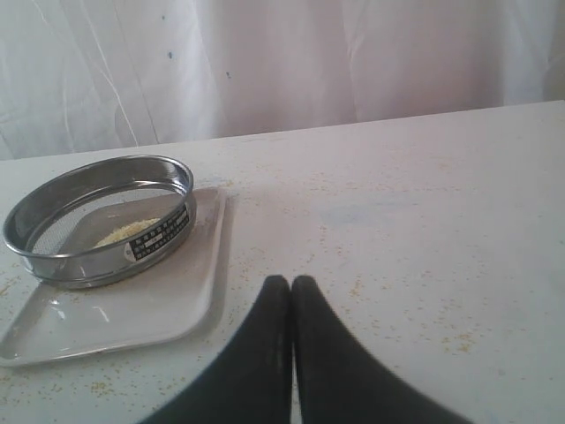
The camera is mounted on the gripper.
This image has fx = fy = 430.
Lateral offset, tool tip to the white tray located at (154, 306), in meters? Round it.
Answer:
0.12 m to the left
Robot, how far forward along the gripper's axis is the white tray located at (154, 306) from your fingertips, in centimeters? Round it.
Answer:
about 25 cm
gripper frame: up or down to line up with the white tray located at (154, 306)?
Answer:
down
